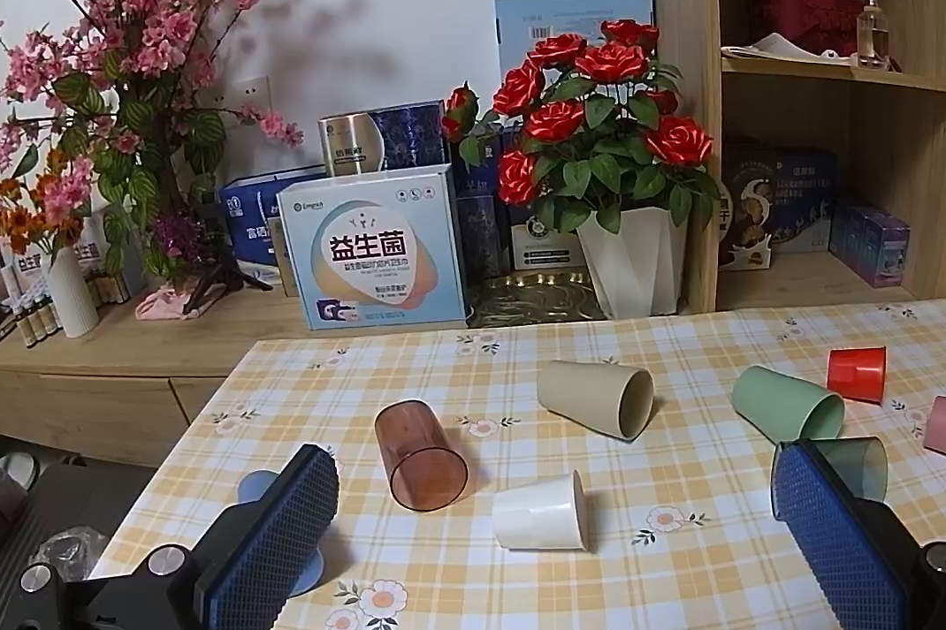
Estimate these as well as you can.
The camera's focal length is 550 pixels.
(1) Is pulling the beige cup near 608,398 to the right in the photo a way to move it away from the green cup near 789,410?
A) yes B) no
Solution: B) no
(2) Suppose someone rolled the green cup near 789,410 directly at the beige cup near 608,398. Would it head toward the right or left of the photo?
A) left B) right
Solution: A) left
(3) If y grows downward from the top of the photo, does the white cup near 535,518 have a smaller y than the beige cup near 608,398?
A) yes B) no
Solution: B) no
